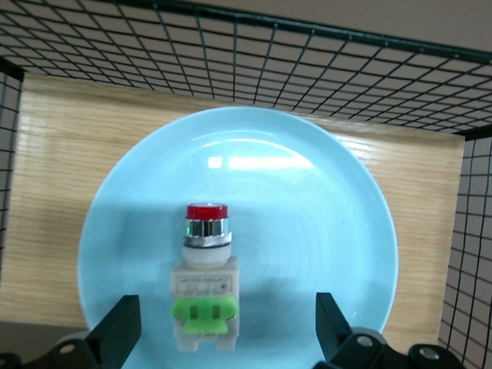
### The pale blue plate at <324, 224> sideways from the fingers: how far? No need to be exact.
6 centimeters right

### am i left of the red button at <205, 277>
no

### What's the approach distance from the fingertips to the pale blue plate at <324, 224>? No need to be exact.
3 centimeters

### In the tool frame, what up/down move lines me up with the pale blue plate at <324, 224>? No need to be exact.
4 centimeters up

